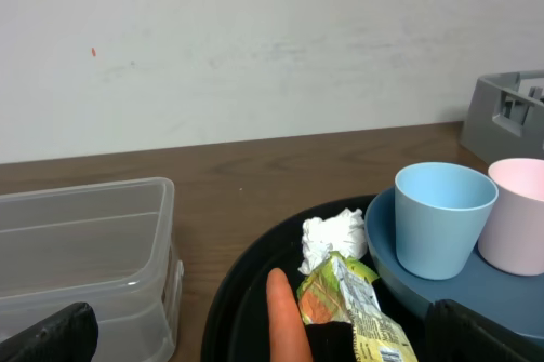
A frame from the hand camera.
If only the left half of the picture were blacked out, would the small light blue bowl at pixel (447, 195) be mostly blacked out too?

no

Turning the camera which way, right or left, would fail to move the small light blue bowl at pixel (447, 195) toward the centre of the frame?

left

